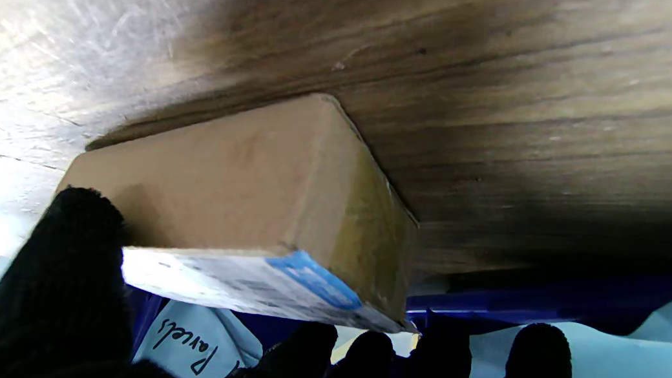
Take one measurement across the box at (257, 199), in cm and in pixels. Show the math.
True span ≈ 13.4 cm
Edge pixels: (66, 173), (414, 221)
Span in the image = √((414 − 66)² + (221 − 173)²) = 351 px
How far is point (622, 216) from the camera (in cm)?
10.6
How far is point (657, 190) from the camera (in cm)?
9.2
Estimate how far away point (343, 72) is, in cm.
8.1
